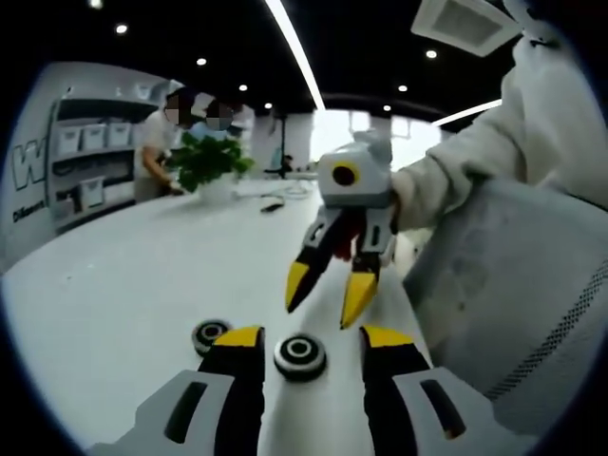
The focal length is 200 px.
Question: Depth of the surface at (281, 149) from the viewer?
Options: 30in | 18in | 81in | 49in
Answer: 81in

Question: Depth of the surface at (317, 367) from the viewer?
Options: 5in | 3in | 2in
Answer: 5in

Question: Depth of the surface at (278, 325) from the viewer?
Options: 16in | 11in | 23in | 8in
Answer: 8in

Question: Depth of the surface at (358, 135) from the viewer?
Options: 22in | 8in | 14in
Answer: 8in

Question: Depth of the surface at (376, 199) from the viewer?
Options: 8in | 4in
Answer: 8in

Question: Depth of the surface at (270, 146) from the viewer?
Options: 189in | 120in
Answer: 189in

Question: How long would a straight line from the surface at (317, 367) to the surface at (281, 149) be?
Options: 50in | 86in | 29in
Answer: 86in

